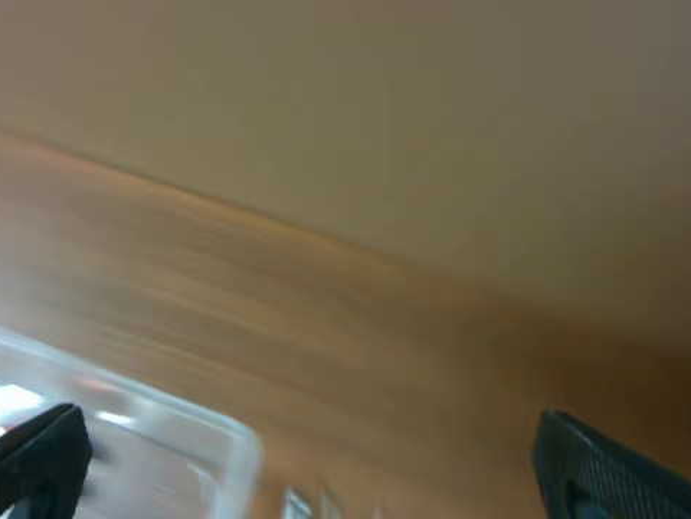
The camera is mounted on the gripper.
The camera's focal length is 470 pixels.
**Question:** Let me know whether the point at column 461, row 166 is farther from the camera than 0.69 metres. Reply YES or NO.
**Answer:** NO.

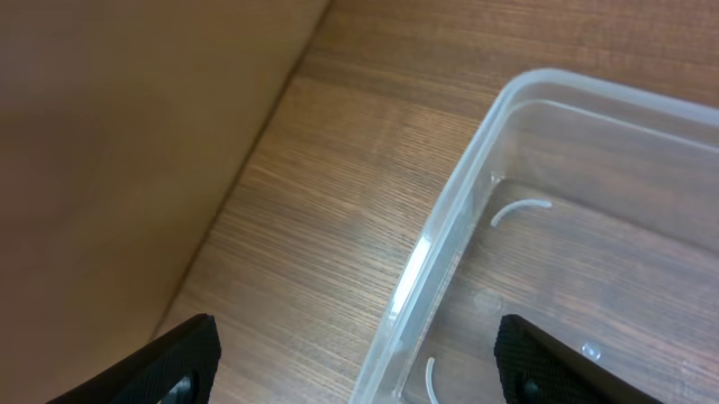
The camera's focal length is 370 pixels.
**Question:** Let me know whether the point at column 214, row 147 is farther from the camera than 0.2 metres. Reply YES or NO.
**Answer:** YES.

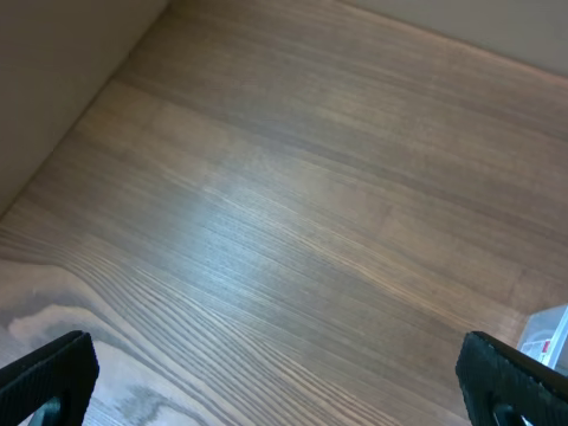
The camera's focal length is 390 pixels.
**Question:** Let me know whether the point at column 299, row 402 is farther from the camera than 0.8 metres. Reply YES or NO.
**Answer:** NO.

